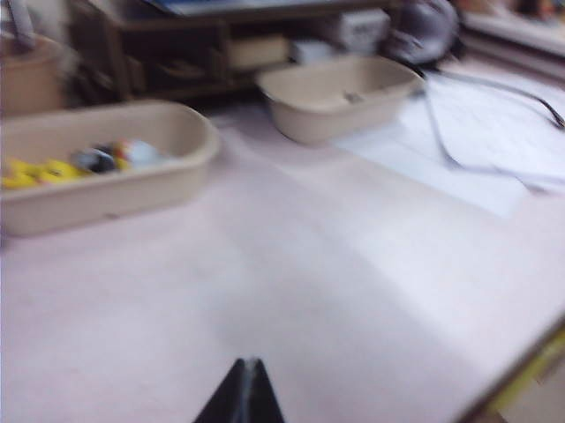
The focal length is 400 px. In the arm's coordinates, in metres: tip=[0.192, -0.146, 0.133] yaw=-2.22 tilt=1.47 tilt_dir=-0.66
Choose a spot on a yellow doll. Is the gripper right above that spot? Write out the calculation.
Yellow doll: pixel (31, 170)
Going straight down, the gripper lands: below the picture
Error right in the picture ≈ -0.189 m
Error up in the picture ≈ 0.216 m
Picture right, in the arm's axes = (cos(yaw), sin(yaw)) = (cos(-2.22), sin(-2.22)) = (-0.605, -0.797)
Picture up, in the arm's axes = (-sin(yaw), cos(yaw)) = (0.797, -0.605)
Move = error right * picture right + error up * picture up = -0.189 * (-0.605, -0.797) + 0.216 * (0.797, -0.605) = (0.286, 0.020) m
Target = tip + move = (0.192, -0.146) + (0.286, 0.020) = (0.478, -0.126) m
Distance to move = sqrt(0.286^2 + 0.020^2) = 0.287 m
Lined up (within 0.02 m)? 0.287 >= 0.02, so no
